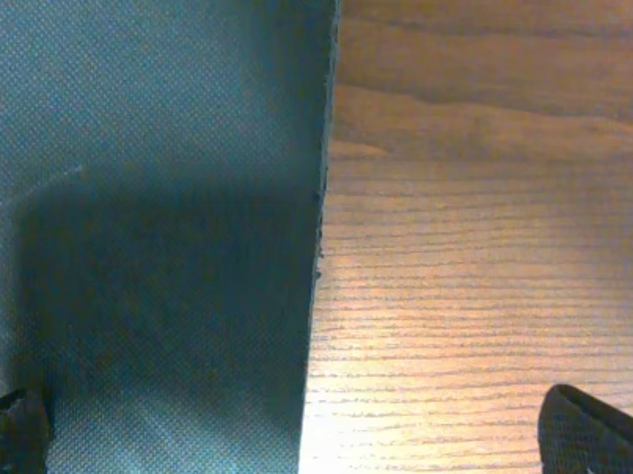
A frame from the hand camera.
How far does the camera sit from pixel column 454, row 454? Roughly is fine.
~0.20 metres
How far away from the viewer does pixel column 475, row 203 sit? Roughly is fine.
~0.20 metres
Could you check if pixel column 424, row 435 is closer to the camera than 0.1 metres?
No
